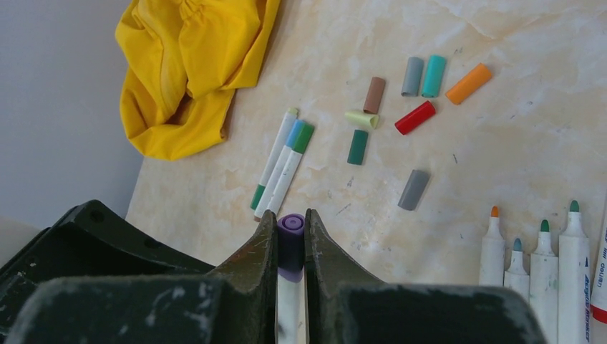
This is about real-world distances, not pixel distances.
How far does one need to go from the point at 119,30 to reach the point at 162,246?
40.9cm

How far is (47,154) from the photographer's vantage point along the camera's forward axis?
0.58 meters

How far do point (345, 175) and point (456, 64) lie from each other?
0.412 feet

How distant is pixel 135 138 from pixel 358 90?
35.9 centimetres

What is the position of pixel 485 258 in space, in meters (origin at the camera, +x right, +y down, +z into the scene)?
(0.117, 0.054, 0.197)

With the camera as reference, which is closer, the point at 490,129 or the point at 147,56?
the point at 490,129

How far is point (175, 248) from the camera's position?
0.49 metres

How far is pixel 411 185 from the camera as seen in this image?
0.23 metres

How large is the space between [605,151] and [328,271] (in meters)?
0.19

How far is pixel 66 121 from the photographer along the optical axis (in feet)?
1.90

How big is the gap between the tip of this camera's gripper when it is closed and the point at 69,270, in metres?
0.12

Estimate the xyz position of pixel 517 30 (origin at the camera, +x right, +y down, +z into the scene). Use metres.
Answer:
(0.145, -0.097, 0.207)

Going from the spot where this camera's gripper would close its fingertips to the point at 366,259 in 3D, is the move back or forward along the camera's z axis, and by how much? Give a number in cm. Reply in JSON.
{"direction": "forward", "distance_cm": 10.8}

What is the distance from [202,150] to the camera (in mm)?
474

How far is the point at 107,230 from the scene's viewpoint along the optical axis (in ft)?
0.56

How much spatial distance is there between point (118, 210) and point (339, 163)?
62.0cm

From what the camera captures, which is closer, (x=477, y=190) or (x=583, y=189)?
(x=583, y=189)

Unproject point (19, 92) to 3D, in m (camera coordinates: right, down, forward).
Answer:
(-0.486, -0.140, 0.523)

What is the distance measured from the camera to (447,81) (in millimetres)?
234

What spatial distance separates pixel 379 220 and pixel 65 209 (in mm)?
672

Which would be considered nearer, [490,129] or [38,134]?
[490,129]

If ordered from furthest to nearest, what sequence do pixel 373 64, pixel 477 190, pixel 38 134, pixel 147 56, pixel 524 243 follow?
1. pixel 38 134
2. pixel 147 56
3. pixel 373 64
4. pixel 477 190
5. pixel 524 243

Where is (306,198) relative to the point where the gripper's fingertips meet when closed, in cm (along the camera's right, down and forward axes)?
(0.6, 0.4, 16.5)

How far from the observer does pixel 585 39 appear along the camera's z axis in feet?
0.60

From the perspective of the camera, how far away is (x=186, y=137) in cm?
46.5

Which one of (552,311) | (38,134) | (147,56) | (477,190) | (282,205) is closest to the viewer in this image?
(552,311)

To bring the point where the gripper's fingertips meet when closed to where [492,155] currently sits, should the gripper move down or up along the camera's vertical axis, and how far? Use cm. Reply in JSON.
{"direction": "up", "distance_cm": 3.3}
